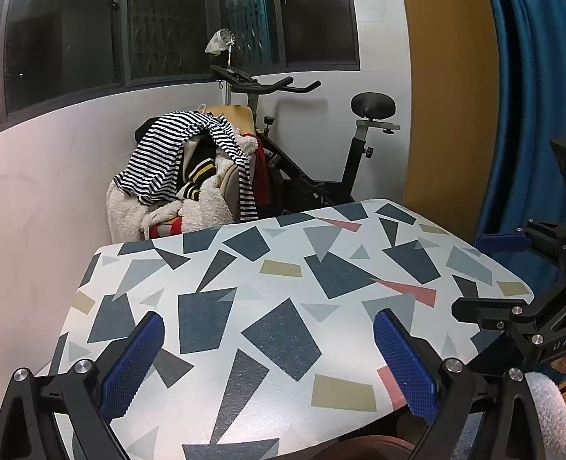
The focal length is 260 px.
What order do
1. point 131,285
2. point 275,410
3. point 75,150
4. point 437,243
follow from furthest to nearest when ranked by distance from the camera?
point 75,150
point 437,243
point 131,285
point 275,410

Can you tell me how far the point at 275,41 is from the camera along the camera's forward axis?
1.389 m

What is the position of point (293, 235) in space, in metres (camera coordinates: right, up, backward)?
(0.026, -0.013, -0.655)

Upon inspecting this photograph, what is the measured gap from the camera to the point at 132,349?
76mm

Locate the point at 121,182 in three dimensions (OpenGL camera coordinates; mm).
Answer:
(-631, 191, -867)

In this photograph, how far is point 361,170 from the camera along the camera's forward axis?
54.70 inches

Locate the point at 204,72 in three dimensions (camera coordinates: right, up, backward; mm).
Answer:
(-553, 1157, -1573)

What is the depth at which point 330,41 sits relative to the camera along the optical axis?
1.197 metres

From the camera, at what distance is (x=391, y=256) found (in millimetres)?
546

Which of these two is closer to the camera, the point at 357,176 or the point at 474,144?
the point at 474,144

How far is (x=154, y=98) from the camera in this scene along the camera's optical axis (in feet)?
3.567

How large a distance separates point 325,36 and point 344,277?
4.652ft

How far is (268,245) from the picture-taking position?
61.6cm

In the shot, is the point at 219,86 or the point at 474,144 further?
the point at 219,86

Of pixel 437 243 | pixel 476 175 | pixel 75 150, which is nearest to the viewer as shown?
pixel 437 243

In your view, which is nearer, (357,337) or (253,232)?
(357,337)

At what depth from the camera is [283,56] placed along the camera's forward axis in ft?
4.502

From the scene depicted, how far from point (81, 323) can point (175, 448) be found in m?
0.330

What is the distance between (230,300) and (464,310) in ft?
1.297

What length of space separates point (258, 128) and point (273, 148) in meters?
0.147

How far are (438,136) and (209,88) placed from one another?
1.352 meters

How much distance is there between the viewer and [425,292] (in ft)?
1.422
